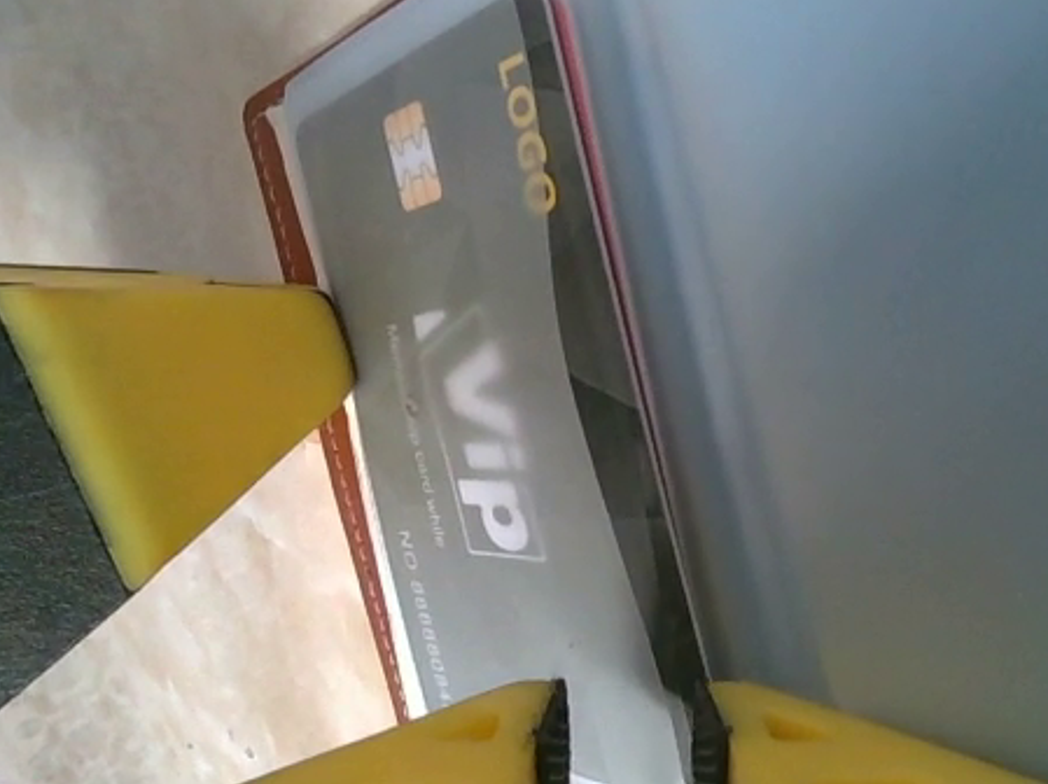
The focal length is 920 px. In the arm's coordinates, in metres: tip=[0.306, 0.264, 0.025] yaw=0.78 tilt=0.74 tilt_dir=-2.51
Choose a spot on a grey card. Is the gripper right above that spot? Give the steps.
Grey card: pixel (479, 439)
Going straight down, the gripper lands at: (679, 692)
Offset right in the picture ≈ -0.031 m
Offset up in the picture ≈ 0.020 m
Picture right, in the arm's axes = (cos(yaw), sin(yaw)) = (cos(0.78), sin(0.78)) = (0.711, 0.703)
Picture up, in the arm's axes = (-sin(yaw), cos(yaw)) = (-0.703, 0.711)
Move = offset right · picture right + offset up · picture up = -0.031 · (0.711, 0.703) + 0.020 · (-0.703, 0.711) = (-0.036, -0.008) m
Target = tip + move = (0.306, 0.264) + (-0.036, -0.008) = (0.270, 0.256) m
Distance to move = √((-0.036)² + (-0.008)²) = 0.037 m
Lined up (within 0.02 m)? 0.037 ≥ 0.02, so no
